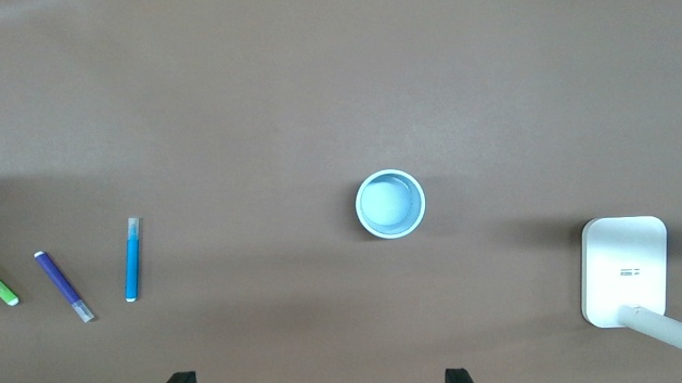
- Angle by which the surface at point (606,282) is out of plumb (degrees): 90
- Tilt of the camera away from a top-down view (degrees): 2
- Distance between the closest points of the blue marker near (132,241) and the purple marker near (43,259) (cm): 6.3
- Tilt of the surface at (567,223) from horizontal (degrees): 0
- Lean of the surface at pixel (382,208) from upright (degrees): 89
